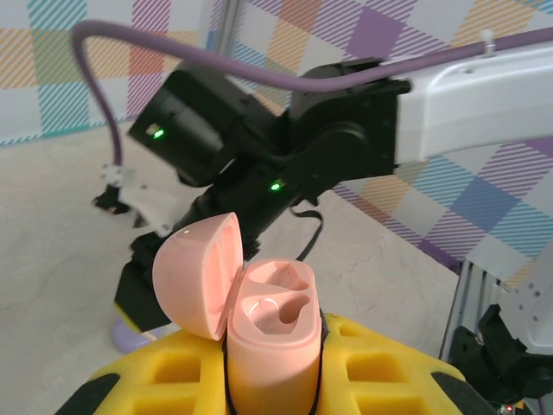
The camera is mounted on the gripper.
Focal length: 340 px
1. I'm wondering how far the spot at pixel 170,341 is from the spot at pixel 457,28. (in mm) Just the number.
706
2. What is the direct line distance between the pink case at 270,346 and the spot at pixel 265,400 in mm? Just the number.
12
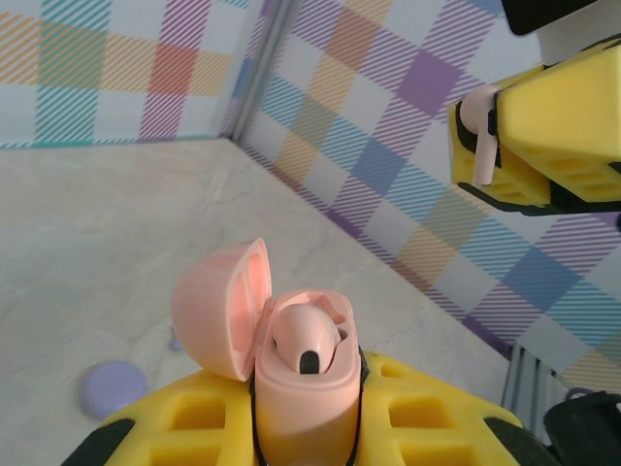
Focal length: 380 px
3. I'm wondering how far the spot at pixel 452,319 is from the pale pink charging case at 304,387. (in mm) Just the number.
659
4. What is the direct line distance between the spot at pixel 461,320 and the spot at pixel 285,158 in mm? Just the number.
506
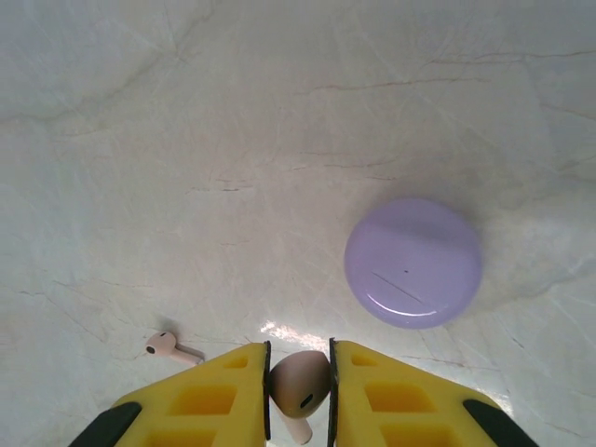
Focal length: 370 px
5. I'm wondering how far the spot at pixel 439,232 is from the closed purple case at 413,263. (in mm) Just the number.
14
6. What is the direct line distance between the spot at pixel 485,100 and the pale pink earbud at 300,384 in mm? Just the number.
114
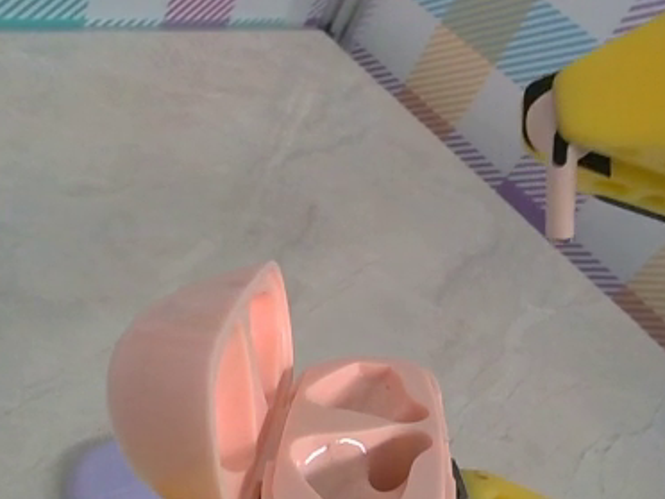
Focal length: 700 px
7. I'm wondering how far the pale pink charging case at 349,494 is from the spot at pixel 596,405. (in mm) Just the number.
519
8. What is the direct line distance between the spot at pixel 238,92 and the spot at pixel 488,199 in mm? Just the number.
270
